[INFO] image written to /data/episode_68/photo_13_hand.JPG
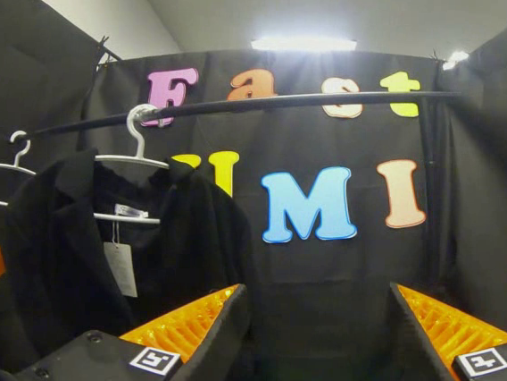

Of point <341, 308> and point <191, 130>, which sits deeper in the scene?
It would be point <191, 130>.
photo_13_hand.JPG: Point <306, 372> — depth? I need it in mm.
About 840 mm.
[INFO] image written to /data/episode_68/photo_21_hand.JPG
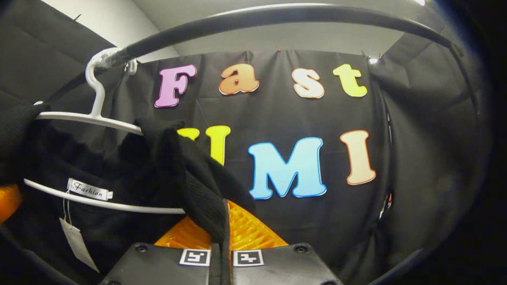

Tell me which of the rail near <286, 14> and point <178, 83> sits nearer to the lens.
The rail near <286, 14> is closer to the camera.
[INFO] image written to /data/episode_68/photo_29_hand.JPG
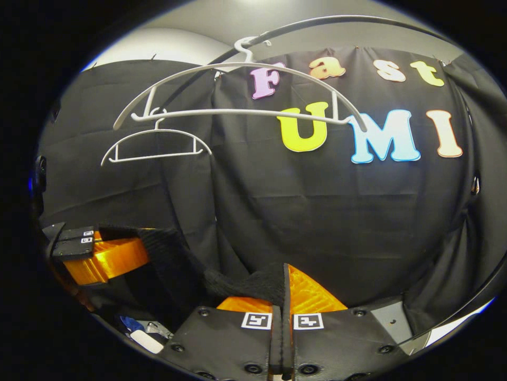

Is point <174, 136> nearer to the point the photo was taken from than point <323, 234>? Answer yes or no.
No
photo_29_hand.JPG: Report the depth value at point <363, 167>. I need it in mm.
Looks like 656 mm.
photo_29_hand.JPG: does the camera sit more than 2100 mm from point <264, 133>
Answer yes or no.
No
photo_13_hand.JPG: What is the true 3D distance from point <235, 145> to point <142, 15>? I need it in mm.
That's roughly 2400 mm.
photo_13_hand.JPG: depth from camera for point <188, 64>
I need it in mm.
Point <188, 64> sits about 1272 mm away.
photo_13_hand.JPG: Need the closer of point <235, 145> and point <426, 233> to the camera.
It looks like point <426, 233> is nearer.
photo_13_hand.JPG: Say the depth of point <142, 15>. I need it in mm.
Depth: 2280 mm.
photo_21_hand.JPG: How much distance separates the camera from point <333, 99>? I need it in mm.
It's roughly 822 mm from the lens.
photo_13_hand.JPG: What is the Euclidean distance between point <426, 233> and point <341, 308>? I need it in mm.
I get 429 mm.
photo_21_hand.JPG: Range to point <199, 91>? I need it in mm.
The depth is 934 mm.
